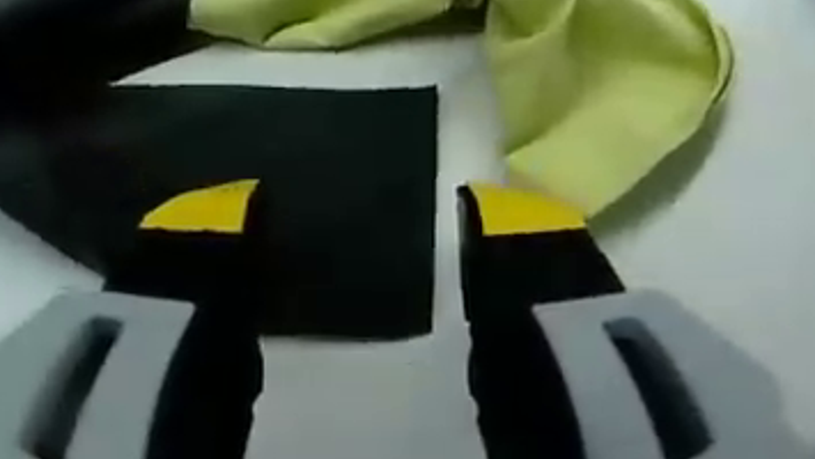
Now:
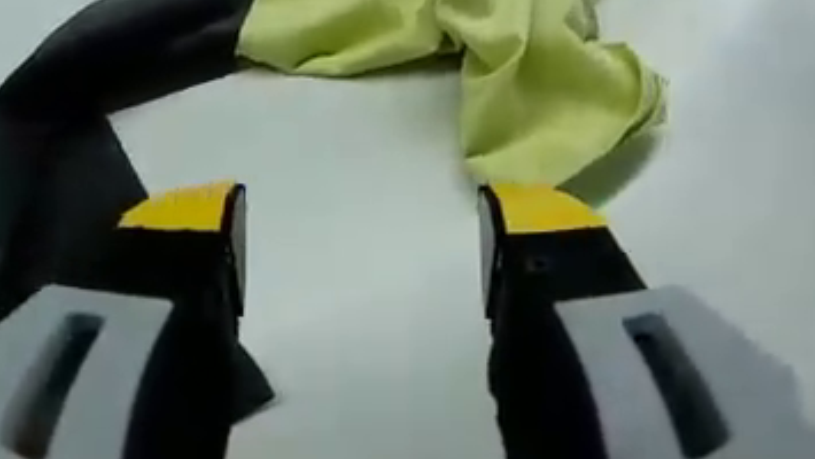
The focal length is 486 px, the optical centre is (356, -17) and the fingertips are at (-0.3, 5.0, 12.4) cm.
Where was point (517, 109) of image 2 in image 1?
[569, 79]
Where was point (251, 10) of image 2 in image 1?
out of view
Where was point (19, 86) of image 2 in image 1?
out of view
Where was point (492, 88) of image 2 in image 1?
[542, 51]
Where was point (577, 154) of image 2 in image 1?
[649, 137]
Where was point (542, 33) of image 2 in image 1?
out of view
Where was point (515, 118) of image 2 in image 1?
[568, 91]
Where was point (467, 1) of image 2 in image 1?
out of view
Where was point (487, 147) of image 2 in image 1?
[540, 129]
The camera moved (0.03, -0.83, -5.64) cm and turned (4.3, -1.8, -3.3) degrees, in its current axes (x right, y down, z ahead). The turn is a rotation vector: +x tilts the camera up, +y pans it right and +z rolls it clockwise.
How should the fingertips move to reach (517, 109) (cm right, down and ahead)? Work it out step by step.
Match in image 1: (569, 79)
Lens distortion: noticeable, but triangulation still works here
Without the rotation = (569, 79) rotated by (-4.3, 1.8, 3.3) degrees = (585, 132)
Parallax in x = 585 - 517 = 68 px
Pixels from centre = 585 - 356 = 229 px
Depth = (focal length * move right - pixels from centre * move ahead) / parallax = (486 * 0.03 - 229 * (-5.64)) / 68 = (14.58 - (-1291.56)) / 68 = 1306.14 / 68 = 19.2 cm
Right of the camera: about 6.8 cm
Down from the camera: about 5.3 cm
From the fingertips = (right, down, depth) - fingertips = (6.8, 5.3, 19.2) - (-0.3, 5.0, 12.4) = (7.1, 0.3, 6.8) cm
Between the fingers? no
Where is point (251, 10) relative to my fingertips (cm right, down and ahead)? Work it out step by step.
Match in image 1: out of view, so can't triangulate
Depth by eye: about 26.2 cm
Right of the camera = (x - centre x) * depth / focal length = (251 - 356) * 26.2 / 486 = -5.7 cm
Down from the camera = (y - centre y) * depth / focal length = (10 - (-17)) * 26.2 / 486 = 1.5 cm
From the fingertips = (right, down, depth) - fingertips = (-5.7, 1.5, 26.2) - (-0.3, 5.0, 12.4) = (-5.4, -3.5, 13.8) cm
Between the fingers? no
